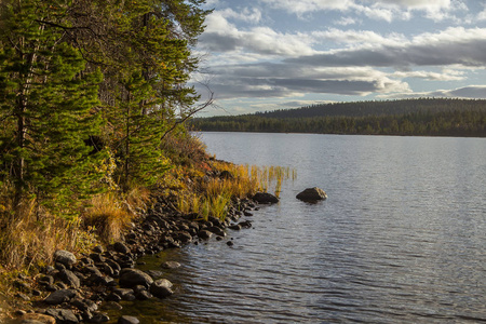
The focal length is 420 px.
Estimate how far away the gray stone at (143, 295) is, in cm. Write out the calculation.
Endpoints: (135, 295), (152, 295)
Physical span ≈ 37.1 cm
Span in the image = 152 - 135 = 17 px
Distance = focal length * physical span / span in the image = 420 * 37.1 / 17 = 916.6 cm
